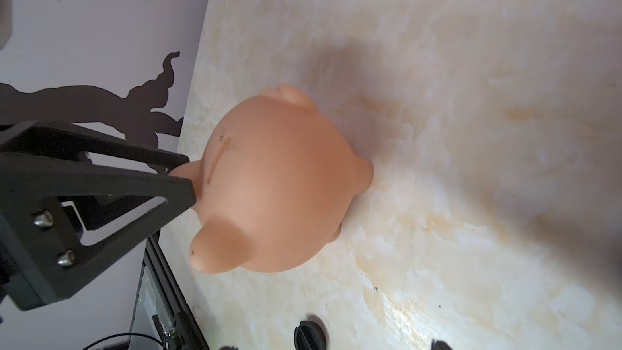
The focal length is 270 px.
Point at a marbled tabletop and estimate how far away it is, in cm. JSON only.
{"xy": [498, 102], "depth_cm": 15.2}
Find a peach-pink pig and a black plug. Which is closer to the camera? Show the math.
Peach-pink pig: at (279, 180), depth ≈ 14.4 cm
Black plug: at (311, 341), depth ≈ 23.5 cm
Depths: 14.4 < 23.5
Answer: peach-pink pig
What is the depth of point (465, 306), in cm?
15.9
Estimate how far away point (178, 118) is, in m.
0.499
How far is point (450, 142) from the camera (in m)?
0.168
